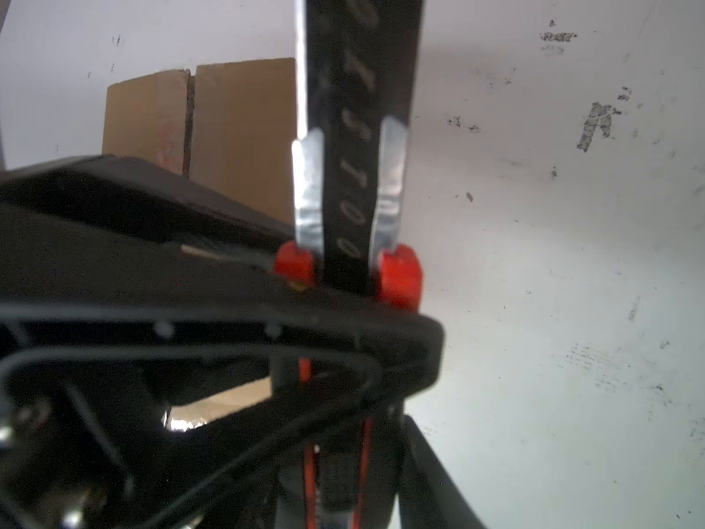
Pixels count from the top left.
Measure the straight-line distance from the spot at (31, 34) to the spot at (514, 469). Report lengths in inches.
32 inches

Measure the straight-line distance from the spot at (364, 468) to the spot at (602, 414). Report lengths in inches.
12 inches

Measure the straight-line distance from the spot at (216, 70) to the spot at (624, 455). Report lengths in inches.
16 inches

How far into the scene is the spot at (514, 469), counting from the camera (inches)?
11 inches

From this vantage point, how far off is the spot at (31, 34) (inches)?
17 inches

